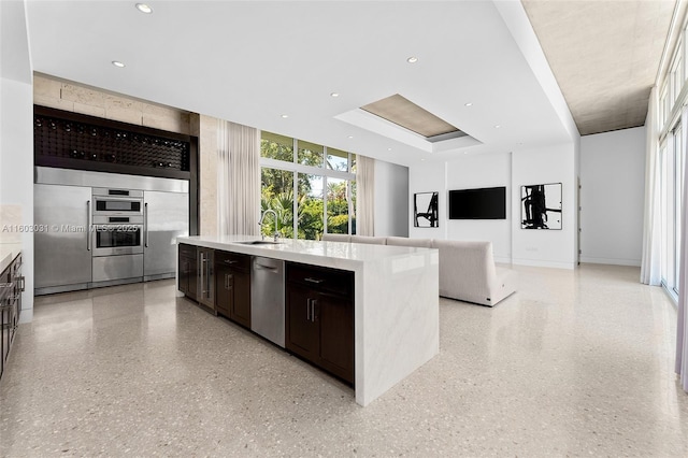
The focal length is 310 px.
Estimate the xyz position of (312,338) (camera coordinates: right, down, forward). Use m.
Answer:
(-0.22, 0.76, 2.18)

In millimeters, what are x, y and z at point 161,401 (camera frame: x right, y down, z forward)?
(-1063, 1007, 1816)

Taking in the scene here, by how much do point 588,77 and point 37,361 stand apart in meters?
7.08

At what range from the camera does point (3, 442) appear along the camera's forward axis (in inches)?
58.0

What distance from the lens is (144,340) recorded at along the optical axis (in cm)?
273

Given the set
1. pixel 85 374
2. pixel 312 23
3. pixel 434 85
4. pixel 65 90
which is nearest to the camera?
pixel 85 374

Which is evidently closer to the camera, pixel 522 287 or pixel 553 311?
pixel 553 311

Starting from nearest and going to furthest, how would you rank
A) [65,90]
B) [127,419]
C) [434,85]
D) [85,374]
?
[127,419] → [85,374] → [434,85] → [65,90]

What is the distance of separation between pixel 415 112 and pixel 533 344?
457 centimetres

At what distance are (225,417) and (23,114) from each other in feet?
12.3

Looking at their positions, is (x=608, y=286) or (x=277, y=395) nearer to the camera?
(x=277, y=395)

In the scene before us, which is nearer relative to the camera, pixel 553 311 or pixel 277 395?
pixel 277 395

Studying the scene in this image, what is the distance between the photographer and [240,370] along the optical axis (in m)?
2.19

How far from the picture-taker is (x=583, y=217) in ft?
25.3

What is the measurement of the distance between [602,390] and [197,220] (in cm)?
580

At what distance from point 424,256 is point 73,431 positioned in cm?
222

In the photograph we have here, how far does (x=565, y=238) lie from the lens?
6.85 meters

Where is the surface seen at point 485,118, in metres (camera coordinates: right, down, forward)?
(2.39, -1.86, 5.27)

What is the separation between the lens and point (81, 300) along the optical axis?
13.2ft

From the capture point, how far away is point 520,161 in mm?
7457

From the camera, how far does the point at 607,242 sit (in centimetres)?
741

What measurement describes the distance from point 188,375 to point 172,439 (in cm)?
65

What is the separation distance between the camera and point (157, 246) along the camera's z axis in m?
5.26
